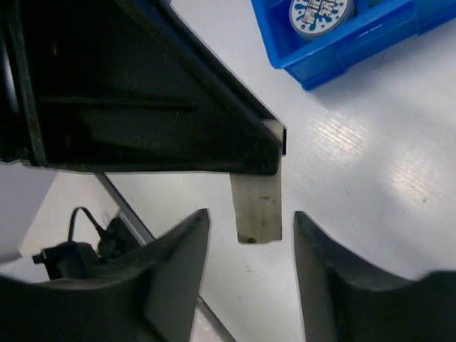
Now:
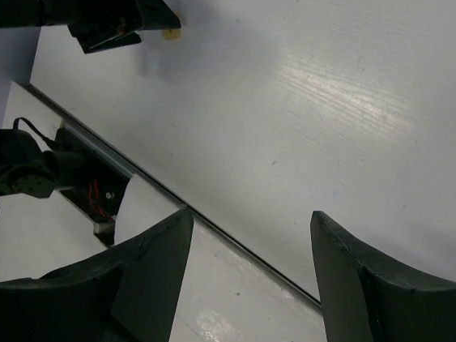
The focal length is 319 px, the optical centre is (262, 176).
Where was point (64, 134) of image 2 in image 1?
[117, 224]
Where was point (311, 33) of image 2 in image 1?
[435, 243]
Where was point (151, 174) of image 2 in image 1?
[210, 308]
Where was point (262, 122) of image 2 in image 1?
hidden
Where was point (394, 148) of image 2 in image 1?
out of view
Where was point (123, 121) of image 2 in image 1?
hidden
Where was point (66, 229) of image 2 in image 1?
hidden
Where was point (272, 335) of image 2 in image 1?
out of view
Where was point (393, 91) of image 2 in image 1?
out of view
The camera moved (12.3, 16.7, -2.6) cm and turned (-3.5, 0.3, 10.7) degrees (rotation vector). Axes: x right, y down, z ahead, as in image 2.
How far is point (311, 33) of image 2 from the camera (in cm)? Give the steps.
Match in image 1: (435, 243)
Lens distortion: small
Without the rotation = (435, 243) rotated by (3.5, -0.3, -10.7) degrees = (439, 190)
Disparity in y = 190 - 33 = 157 px
Pixels from centre = 190 - 176 = 14 px
Depth = (focal length * move down - pixels from centre * move ahead) / disparity = (319 * 16.7 - 14 * (-2.6)) / 157 = (5327.3 - (-36.4)) / 157 = 5363.7 / 157 = 34.2 cm
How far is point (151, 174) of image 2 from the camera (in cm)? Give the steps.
Match in image 1: (210, 308)
Lens distortion: small
Without the rotation = (210, 308) rotated by (3.5, -0.3, -10.7) degrees = (233, 293)
Disparity in y = 293 - 174 = 119 px
Pixels from centre = 293 - 176 = 117 px
Depth = (focal length * move down - pixels from centre * move ahead) / disparity = (319 * 16.7 - 117 * (-2.6)) / 119 = (5327.3 - (-304.2)) / 119 = 5631.5 / 119 = 47.3 cm
